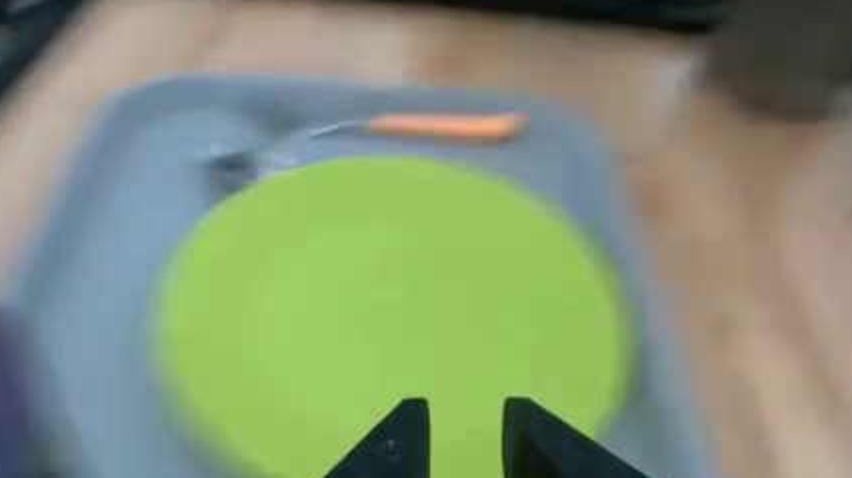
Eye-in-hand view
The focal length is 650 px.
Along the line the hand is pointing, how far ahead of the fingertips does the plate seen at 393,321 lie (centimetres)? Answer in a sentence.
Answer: The gripper's remaining advance to be level with the plate seen at 393,321 is 23.6 cm.
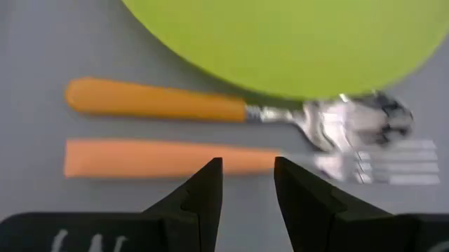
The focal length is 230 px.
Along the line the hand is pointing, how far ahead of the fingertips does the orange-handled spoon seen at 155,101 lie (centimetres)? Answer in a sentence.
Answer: The gripper's remaining advance to be level with the orange-handled spoon seen at 155,101 is 2.7 cm.
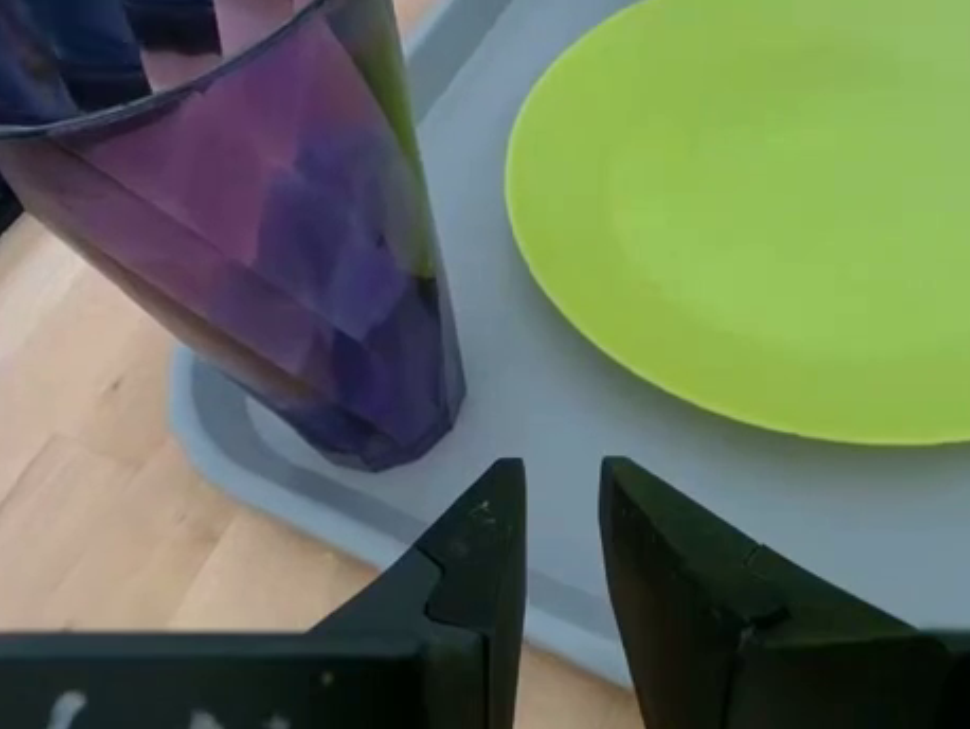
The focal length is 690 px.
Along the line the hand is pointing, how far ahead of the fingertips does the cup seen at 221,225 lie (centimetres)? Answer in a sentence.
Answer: The gripper's remaining advance to be level with the cup seen at 221,225 is 2.9 cm.
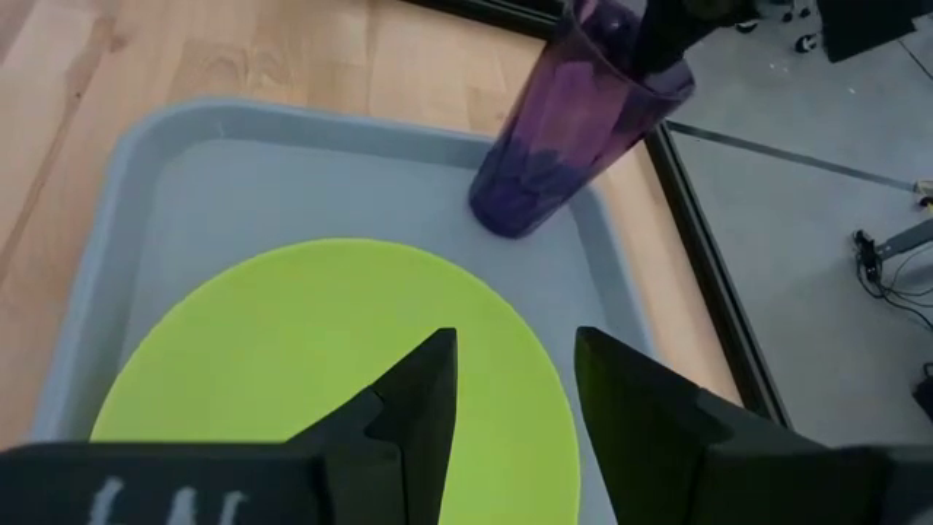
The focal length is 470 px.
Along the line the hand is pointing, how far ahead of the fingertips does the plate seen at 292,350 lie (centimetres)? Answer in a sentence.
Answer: The gripper's remaining advance to be level with the plate seen at 292,350 is 13.7 cm.
